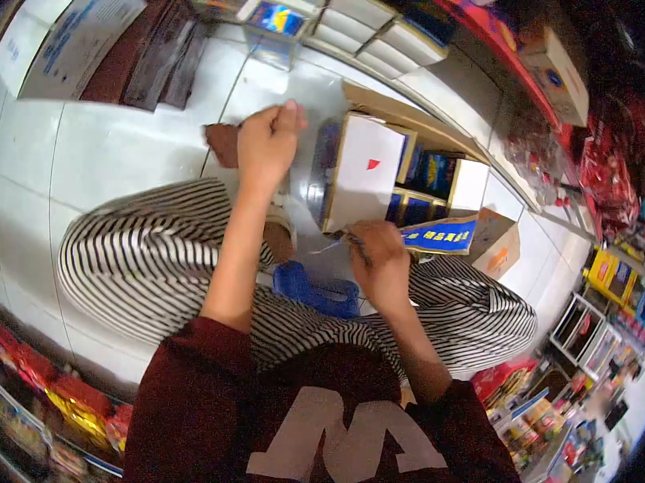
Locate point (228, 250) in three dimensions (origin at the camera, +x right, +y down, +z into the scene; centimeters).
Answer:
(-8.9, 0.9, 22.6)

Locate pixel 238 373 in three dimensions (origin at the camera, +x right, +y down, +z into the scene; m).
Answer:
(-0.105, 0.170, 0.275)

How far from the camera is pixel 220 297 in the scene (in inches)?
9.09

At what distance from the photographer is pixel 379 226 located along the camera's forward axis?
0.293 m

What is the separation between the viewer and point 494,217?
1.908ft

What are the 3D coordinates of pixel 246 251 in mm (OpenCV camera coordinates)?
(-71, 10, 227)

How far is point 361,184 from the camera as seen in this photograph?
1.189ft

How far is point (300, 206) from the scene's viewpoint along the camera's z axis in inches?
22.05

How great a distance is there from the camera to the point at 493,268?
57.2 cm

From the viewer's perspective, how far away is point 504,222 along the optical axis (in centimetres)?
58.5

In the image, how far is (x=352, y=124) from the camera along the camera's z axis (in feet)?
1.092

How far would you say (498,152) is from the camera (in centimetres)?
53.3
